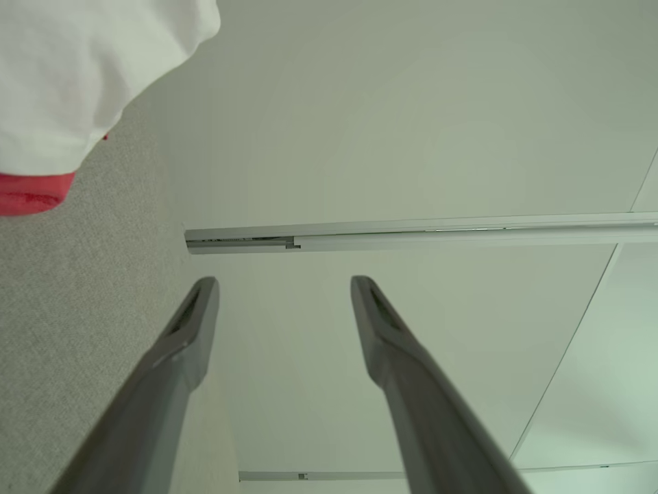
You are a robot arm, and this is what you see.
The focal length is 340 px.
the surface at [326, 390] z distance from camera (mm):
1035
the surface at [401, 133] distance from the surface at [457, 237] (mm):
282
distance from camera to the surface at [201, 175] (mm):
695
